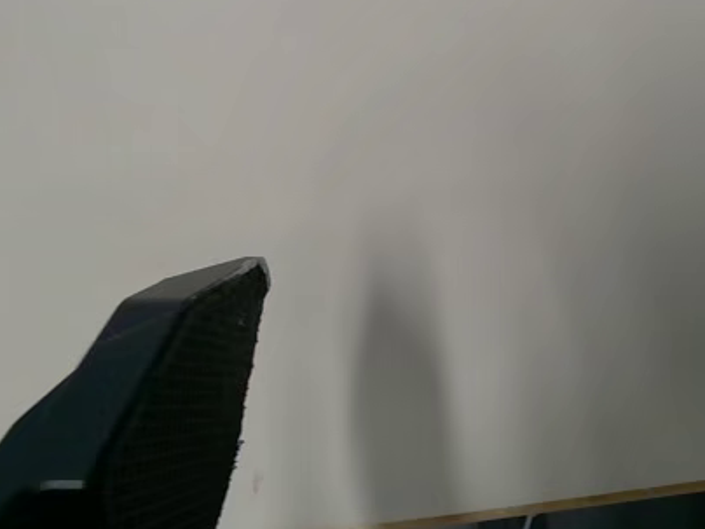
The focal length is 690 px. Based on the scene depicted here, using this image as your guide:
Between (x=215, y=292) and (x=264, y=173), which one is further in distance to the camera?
(x=264, y=173)

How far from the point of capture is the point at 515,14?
14.2cm

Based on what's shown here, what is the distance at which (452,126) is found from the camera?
139mm

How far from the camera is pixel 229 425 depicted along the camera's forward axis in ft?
0.291

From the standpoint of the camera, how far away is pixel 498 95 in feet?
0.456

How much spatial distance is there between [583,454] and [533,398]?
0.013 meters

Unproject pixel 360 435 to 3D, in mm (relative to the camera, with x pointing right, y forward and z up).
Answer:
(2, 129, -31)

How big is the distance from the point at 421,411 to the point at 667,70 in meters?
0.085

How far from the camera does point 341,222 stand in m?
0.139

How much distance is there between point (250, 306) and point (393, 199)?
0.050 m

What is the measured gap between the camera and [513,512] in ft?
0.405

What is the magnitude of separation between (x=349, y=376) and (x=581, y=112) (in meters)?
0.070

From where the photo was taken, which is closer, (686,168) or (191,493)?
(191,493)

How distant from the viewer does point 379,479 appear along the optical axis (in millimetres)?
126

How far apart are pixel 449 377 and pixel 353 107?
0.195ft

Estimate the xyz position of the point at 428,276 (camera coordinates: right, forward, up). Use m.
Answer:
(0.015, 0.133, -0.002)

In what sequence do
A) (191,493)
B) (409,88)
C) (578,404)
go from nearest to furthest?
(191,493), (578,404), (409,88)

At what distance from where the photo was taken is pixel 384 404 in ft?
0.425

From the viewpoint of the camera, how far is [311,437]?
0.130 meters

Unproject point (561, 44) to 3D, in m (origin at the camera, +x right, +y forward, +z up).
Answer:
(0.044, 0.139, 0.046)

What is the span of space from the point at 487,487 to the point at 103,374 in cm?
7.8

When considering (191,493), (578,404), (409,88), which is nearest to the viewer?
(191,493)

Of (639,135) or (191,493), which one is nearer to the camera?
(191,493)
